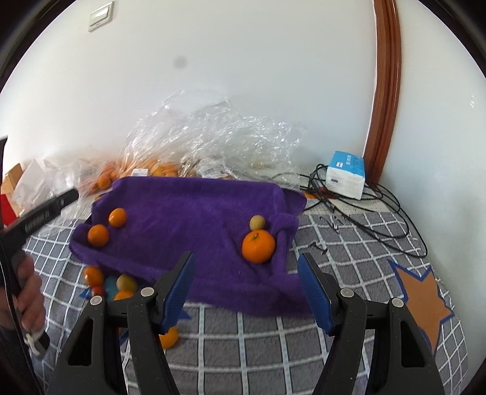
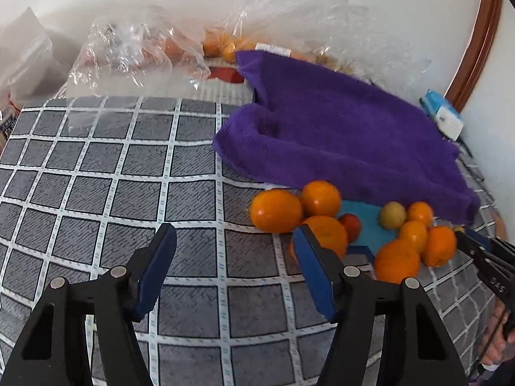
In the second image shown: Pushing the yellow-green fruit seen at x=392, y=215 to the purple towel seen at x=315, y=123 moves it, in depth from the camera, farther
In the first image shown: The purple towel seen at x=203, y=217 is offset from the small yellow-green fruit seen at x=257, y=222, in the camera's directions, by 3.4 in to the left, 0.2 in up and 1.3 in forward.
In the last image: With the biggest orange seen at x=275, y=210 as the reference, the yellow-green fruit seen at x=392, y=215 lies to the right in the picture.
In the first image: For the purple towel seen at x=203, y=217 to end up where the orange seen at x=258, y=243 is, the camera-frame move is 3.4 in to the right, 1.0 in down and 3.3 in back.
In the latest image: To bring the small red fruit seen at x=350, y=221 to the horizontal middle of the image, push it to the left.
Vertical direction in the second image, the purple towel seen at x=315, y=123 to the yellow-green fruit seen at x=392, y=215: down.
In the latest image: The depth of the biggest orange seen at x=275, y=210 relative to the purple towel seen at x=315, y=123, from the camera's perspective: closer.
